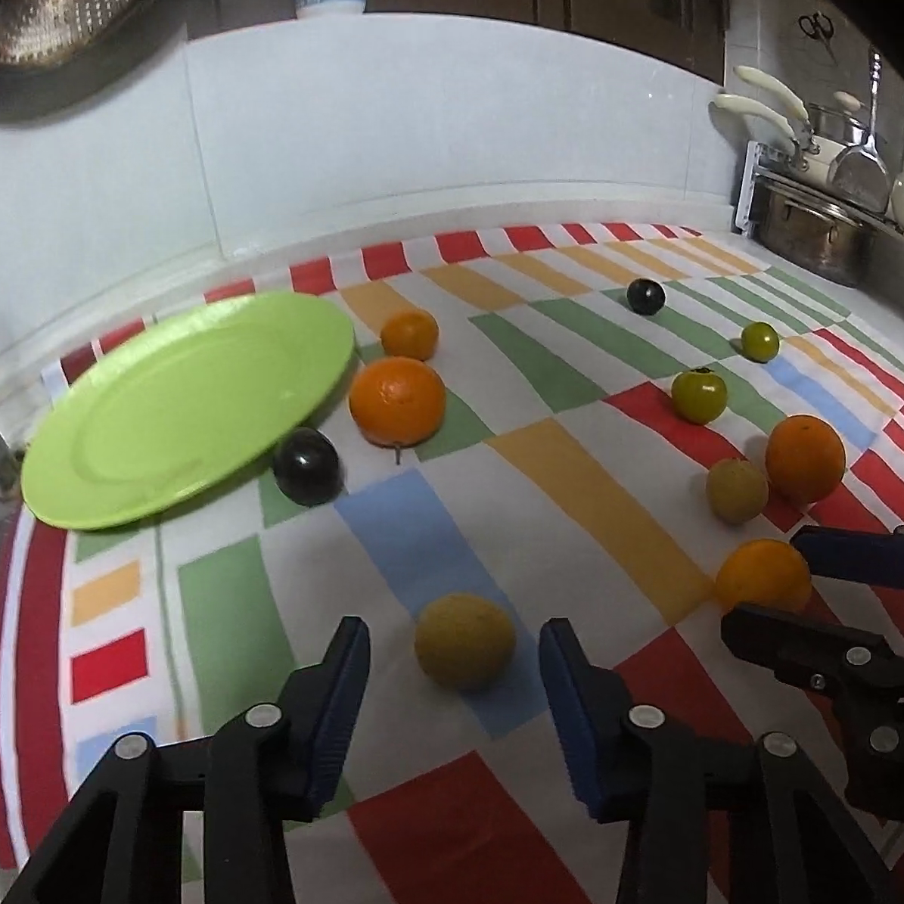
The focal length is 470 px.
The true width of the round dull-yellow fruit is 3 cm.
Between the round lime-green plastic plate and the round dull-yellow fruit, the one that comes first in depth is the round dull-yellow fruit.
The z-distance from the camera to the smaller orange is 23 cm.
